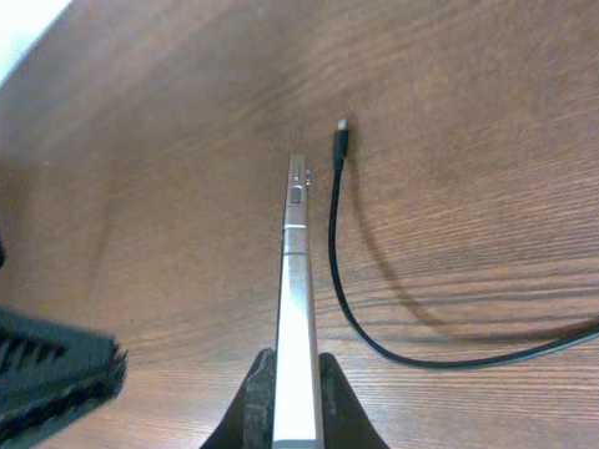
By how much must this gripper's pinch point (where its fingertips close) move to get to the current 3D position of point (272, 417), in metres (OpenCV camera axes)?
(-0.006, -0.002, -0.026)

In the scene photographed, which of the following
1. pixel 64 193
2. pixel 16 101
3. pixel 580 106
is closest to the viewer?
pixel 580 106

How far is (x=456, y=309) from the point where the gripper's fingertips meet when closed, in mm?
153

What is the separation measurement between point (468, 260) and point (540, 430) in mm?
90

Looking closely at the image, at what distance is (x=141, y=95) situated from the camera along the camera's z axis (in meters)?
0.39

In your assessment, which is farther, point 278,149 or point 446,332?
point 278,149

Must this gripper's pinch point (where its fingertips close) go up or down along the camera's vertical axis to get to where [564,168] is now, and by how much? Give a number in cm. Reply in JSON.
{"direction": "up", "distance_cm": 6.1}

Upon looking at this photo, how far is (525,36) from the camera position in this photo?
198 mm

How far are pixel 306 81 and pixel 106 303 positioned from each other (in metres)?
0.33

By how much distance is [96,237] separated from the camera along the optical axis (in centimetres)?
45.3

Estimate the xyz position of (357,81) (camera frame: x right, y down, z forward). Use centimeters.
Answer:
(3.7, -9.0, 25.5)

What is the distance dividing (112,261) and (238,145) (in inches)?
8.45

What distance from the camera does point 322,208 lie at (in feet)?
0.89

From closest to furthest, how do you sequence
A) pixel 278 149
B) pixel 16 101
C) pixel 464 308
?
pixel 464 308 → pixel 278 149 → pixel 16 101

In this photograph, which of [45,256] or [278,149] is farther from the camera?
[45,256]

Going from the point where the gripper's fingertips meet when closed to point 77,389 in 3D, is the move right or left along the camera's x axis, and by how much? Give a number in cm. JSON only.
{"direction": "left", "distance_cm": 7.8}

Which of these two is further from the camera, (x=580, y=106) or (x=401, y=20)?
(x=401, y=20)

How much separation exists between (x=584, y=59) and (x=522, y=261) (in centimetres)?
9.9

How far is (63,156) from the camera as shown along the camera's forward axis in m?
0.50

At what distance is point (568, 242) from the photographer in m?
0.19

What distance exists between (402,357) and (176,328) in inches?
8.53

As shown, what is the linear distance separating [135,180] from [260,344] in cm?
21.3

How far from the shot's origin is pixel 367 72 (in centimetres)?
25.1

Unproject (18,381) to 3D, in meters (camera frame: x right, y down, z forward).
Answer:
(-0.088, 0.049, 0.126)

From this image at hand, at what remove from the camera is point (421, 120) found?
231 mm

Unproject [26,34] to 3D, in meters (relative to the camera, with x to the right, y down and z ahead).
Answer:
(-0.350, -0.244, 0.518)

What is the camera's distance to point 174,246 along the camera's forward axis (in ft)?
1.21
